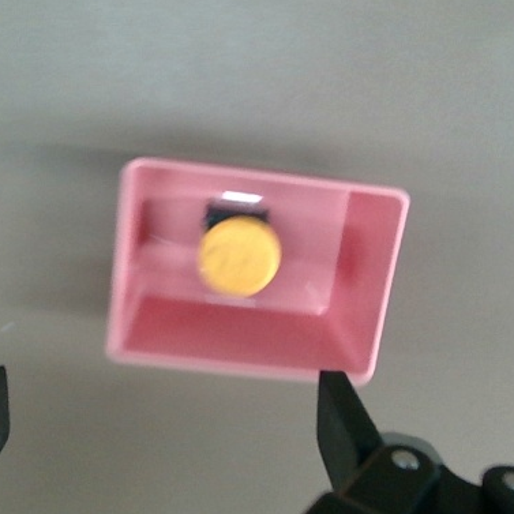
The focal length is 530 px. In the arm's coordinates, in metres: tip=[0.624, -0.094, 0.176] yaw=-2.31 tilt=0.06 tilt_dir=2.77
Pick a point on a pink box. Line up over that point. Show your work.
Pink box: at (315, 319)
Spot straight below the gripper: (177, 236)
Error right in the image ~ 0.090 m
Error up in the image ~ -0.056 m
Image right, in the arm's axes = (cos(yaw), sin(yaw)) = (cos(-2.31), sin(-2.31)) = (-0.674, -0.739)
Image up, in the arm's axes = (-sin(yaw), cos(yaw)) = (0.739, -0.674)
Move = error right * image right + error up * image up = 0.090 * (-0.674, -0.739) + (-0.056) * (0.739, -0.674) = (-0.102, -0.029) m
Target = tip + move = (0.624, -0.094) + (-0.102, -0.029) = (0.522, -0.123) m
Distance to move = sqrt((-0.102)**2 + (-0.029)**2) = 0.106 m
Lined up before the move (within 0.02 m)? 0.106 >= 0.02, so no
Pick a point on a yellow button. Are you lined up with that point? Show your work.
Yellow button: at (240, 251)
Spot straight below the gripper: (177, 236)
Error right in the image ~ 0.033 m
Error up in the image ~ 0.014 m (measured parallel to the ground, though from here the point appears below the landing spot)
Image right, in the arm's axes = (cos(yaw), sin(yaw)) = (cos(-2.31), sin(-2.31)) = (-0.674, -0.739)
Image up, in the arm's axes = (-sin(yaw), cos(yaw)) = (0.739, -0.674)
Move = error right * image right + error up * image up = 0.033 * (-0.674, -0.739) + 0.014 * (0.739, -0.674) = (-0.012, -0.034) m
Target = tip + move = (0.624, -0.094) + (-0.012, -0.034) = (0.612, -0.128) m
Distance to move = sqrt((-0.012)**2 + (-0.034)**2) = 0.036 m
Lined up (within 0.02 m)? 0.036 >= 0.02, so no
